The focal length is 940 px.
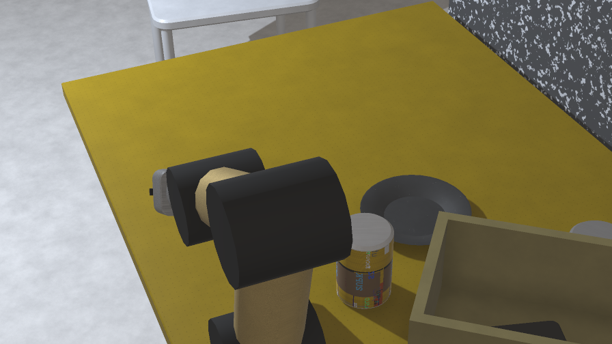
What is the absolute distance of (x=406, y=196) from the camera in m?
1.42

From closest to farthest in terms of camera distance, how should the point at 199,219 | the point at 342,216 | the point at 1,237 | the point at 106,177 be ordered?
1. the point at 342,216
2. the point at 199,219
3. the point at 106,177
4. the point at 1,237

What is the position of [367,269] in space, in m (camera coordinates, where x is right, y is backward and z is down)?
(0.078, -1.195, 0.124)

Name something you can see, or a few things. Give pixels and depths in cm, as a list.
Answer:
- can [367, 263]: 118.8 cm
- plate [414, 205]: 140.5 cm

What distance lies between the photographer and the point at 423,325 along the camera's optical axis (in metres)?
1.06

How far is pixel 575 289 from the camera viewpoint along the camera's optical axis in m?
1.21

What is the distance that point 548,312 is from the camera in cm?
122.7

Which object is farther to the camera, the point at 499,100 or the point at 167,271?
the point at 499,100

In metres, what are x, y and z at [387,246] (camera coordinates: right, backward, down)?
(0.103, -1.187, 0.094)

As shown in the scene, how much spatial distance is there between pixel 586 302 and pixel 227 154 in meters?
0.51

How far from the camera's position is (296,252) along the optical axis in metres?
0.77

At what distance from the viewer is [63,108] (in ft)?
9.48

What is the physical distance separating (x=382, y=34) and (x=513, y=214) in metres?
0.57

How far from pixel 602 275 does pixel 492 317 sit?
14.8 cm

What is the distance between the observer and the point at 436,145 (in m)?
1.53

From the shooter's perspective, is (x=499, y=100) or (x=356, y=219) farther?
(x=499, y=100)

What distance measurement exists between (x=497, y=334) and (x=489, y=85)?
72.7 cm

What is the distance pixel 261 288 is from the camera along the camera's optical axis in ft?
2.69
